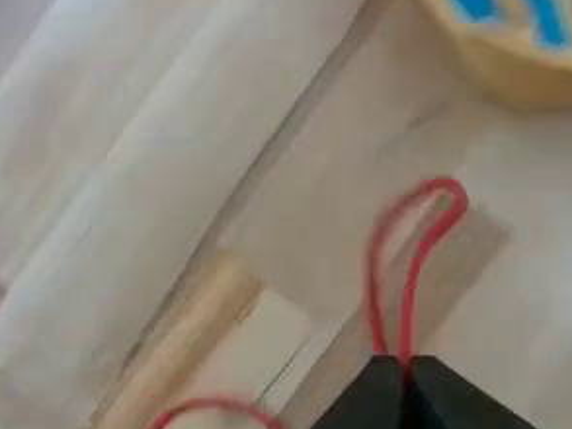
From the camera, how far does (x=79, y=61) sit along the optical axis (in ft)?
0.671

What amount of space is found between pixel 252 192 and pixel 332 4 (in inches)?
2.36

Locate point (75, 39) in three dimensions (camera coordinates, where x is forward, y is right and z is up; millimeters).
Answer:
(206, -64, 53)

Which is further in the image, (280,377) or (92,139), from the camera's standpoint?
(92,139)

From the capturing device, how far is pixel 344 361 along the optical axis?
0.175 meters

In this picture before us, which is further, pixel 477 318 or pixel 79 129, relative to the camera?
pixel 79 129

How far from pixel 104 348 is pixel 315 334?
6.3 cm

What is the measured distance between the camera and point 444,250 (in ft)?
0.571

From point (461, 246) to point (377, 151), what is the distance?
0.036 metres

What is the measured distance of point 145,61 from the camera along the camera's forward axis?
0.200m

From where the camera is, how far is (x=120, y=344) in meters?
0.189

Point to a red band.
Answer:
(399, 285)

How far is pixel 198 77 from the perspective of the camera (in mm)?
196

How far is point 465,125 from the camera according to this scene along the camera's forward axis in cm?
17.8

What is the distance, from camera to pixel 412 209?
177 mm

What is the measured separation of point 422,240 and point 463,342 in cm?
3.1

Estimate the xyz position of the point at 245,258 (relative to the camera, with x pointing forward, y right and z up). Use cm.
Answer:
(18.5, -1.1, -1.3)
